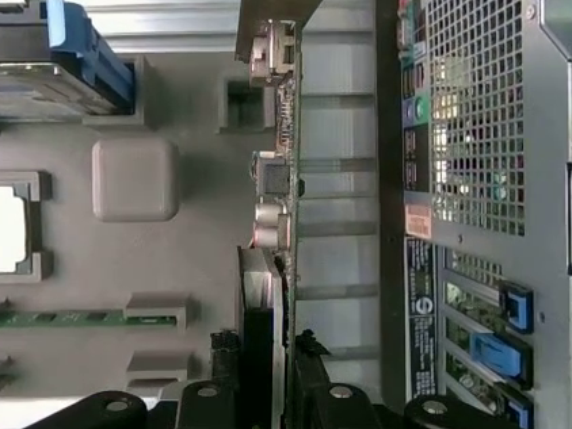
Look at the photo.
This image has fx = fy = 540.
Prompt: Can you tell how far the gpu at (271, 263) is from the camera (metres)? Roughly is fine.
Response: 0.15 metres from the camera.

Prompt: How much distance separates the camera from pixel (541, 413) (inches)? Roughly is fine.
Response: Around 8 inches.

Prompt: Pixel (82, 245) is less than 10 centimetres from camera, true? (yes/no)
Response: No.

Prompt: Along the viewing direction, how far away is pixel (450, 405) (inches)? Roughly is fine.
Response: About 4 inches.

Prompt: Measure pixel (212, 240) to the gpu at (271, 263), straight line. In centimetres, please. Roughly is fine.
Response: The distance is about 18 centimetres.

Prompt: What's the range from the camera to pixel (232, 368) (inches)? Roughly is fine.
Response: The depth is 5 inches.

